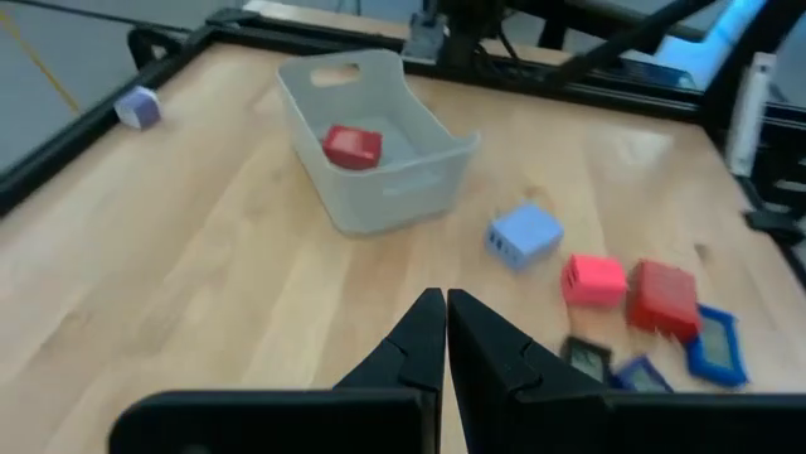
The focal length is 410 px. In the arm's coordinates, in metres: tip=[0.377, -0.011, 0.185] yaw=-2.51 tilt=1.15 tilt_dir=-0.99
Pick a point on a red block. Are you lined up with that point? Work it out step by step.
Red block: at (661, 302)
Where the gripper would land if lowered straight down: below the image
Gap right in the image ≈ 0.212 m
Gap up in the image ≈ 0.127 m
Image right, in the arm's axes = (cos(yaw), sin(yaw)) = (cos(-2.51), sin(-2.51)) = (-0.807, -0.590)
Image up, in the arm's axes = (-sin(yaw), cos(yaw)) = (0.590, -0.807)
Move = gap right · image right + gap up · image up = 0.212 · (-0.807, -0.590) + 0.127 · (0.590, -0.807) = (-0.096, -0.228) m
New position = tip + move = (0.377, -0.011) + (-0.096, -0.228) = (0.281, -0.239) m
Distance to move = √((-0.096)² + (-0.228)²) = 0.247 m
Lined up (within 0.02 m)? 0.247 ≥ 0.02, so no
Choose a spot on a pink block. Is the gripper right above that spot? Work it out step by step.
Pink block: at (595, 278)
Where the gripper would land if lowered straight down: below the image
Gap right in the image ≈ 0.160 m
Gap up in the image ≈ 0.144 m
Image right, in the arm's axes = (cos(yaw), sin(yaw)) = (cos(-2.51), sin(-2.51)) = (-0.807, -0.590)
Image up, in the arm's axes = (-sin(yaw), cos(yaw)) = (0.590, -0.807)
Move = gap right · image right + gap up · image up = 0.160 · (-0.807, -0.590) + 0.144 · (0.590, -0.807) = (-0.044, -0.211) m
New position = tip + move = (0.377, -0.011) + (-0.044, -0.211) = (0.333, -0.222) m
Distance to move = √((-0.044)² + (-0.211)²) = 0.216 m
Lined up (within 0.02 m)? 0.216 ≥ 0.02, so no
